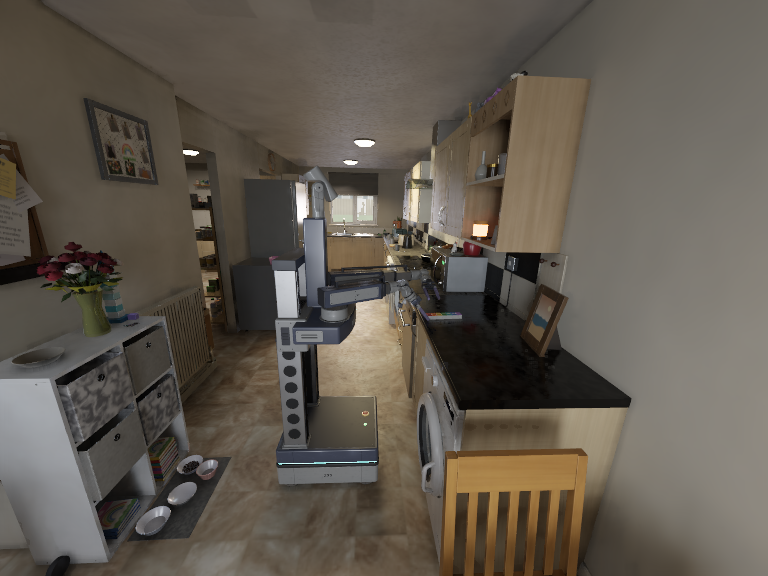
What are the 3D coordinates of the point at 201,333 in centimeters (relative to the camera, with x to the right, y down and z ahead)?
(-154.9, 38.6, 247.9)

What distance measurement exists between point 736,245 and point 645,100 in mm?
584

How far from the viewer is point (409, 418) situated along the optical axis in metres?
2.220

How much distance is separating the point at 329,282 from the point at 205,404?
157.3cm

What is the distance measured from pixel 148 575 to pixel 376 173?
22.357 ft

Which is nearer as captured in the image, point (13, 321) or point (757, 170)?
point (757, 170)

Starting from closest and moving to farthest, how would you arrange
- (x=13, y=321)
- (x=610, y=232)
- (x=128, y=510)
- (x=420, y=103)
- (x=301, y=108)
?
(x=610, y=232) < (x=13, y=321) < (x=128, y=510) < (x=420, y=103) < (x=301, y=108)

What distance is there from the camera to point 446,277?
2.262 metres

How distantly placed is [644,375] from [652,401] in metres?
0.082

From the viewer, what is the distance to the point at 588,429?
1062 mm

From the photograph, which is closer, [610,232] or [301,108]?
[610,232]

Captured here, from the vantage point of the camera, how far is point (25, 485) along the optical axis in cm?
116.5

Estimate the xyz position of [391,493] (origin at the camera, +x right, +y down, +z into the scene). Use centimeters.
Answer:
(4.2, 115.1, 163.6)

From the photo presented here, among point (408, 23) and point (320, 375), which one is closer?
point (408, 23)

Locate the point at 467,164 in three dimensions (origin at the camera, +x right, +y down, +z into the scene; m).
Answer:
(0.524, -0.776, 1.835)

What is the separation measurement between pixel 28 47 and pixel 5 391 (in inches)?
57.05

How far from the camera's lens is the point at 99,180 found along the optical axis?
161.3 cm

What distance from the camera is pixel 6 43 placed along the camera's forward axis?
1.196m

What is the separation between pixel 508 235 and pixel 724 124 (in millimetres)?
716

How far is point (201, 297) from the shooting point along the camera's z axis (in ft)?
8.558

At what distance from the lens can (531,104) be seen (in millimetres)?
1245

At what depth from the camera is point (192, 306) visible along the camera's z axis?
2.347 m

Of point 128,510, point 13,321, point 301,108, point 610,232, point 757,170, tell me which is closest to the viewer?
point 757,170
